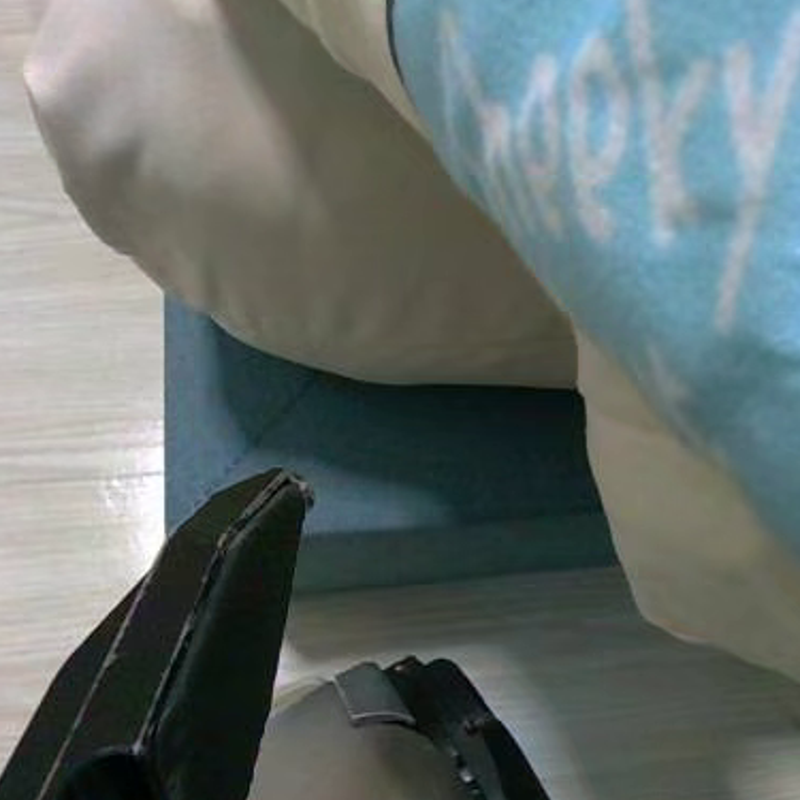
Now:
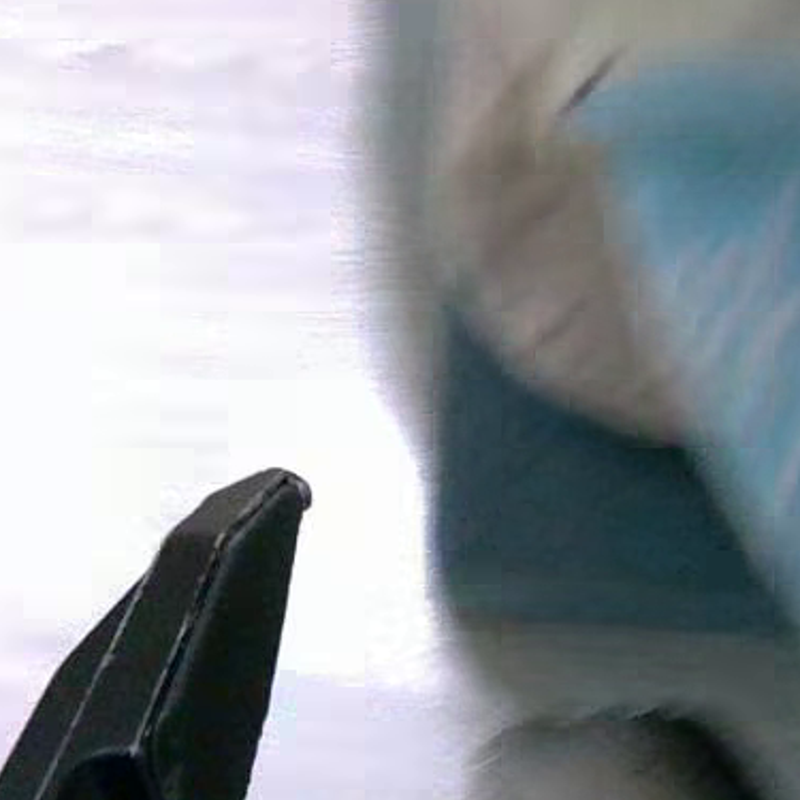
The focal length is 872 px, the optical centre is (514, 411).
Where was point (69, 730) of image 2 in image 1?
on the gripper
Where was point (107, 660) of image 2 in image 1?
on the gripper
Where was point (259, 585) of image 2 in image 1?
on the gripper
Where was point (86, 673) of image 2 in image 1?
on the gripper
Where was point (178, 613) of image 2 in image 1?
on the gripper
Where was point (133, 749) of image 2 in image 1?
on the gripper
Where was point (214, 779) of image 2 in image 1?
on the gripper
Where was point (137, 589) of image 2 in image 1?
on the gripper
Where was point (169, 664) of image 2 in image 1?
on the gripper
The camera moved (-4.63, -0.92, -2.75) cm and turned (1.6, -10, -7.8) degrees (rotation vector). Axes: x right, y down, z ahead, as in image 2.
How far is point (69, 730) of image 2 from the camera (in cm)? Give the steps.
Same point in image 1: it moves with the camera, so can't triangulate
Estimated depth ≈ 7.2 cm
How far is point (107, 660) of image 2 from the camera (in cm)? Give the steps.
Same point in image 1: it moves with the camera, so can't triangulate
Estimated depth ≈ 7.8 cm
